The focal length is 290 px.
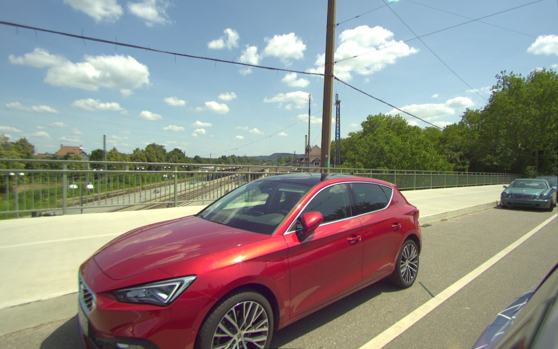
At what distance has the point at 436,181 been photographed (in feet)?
67.0

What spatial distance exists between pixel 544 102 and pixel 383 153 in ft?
97.4

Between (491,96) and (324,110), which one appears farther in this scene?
(491,96)

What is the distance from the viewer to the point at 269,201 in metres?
4.22

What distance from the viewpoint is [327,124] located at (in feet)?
43.7

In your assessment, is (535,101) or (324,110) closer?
(324,110)

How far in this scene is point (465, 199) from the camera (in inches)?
524

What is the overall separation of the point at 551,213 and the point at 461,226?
5.86 m

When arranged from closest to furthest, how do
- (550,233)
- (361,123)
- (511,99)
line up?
(550,233) → (511,99) → (361,123)

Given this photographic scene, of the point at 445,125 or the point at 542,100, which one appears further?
the point at 445,125

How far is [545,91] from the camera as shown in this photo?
125 ft

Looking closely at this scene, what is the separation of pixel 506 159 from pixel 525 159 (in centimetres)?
492

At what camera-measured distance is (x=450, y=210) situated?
391 inches

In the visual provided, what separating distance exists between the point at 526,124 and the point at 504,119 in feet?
11.1

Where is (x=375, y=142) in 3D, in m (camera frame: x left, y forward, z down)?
(-9.06, 26.08, -2.45)

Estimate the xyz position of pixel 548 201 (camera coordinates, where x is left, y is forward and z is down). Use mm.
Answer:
(-11275, 11908, 1187)

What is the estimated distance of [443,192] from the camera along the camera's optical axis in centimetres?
1643

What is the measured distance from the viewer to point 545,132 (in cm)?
3806

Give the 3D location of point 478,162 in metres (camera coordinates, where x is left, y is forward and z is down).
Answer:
(-30.19, 42.88, -1.29)

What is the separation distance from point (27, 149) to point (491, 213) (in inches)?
3908

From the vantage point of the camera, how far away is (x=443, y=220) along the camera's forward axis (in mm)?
9147

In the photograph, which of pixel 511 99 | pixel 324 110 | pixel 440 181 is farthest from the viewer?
pixel 511 99

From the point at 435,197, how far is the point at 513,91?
41.3m
